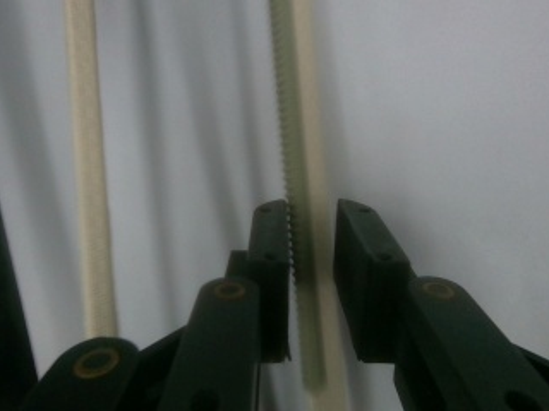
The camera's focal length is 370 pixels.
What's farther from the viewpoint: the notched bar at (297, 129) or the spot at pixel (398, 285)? The notched bar at (297, 129)
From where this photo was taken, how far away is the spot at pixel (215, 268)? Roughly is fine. Approximately 13 cm
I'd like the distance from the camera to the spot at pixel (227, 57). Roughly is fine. Approximately 12 cm
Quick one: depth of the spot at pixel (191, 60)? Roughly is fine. Approximately 12 cm
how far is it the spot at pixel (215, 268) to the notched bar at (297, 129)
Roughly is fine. Approximately 6 cm
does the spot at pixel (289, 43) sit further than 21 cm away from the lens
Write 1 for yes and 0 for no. 0
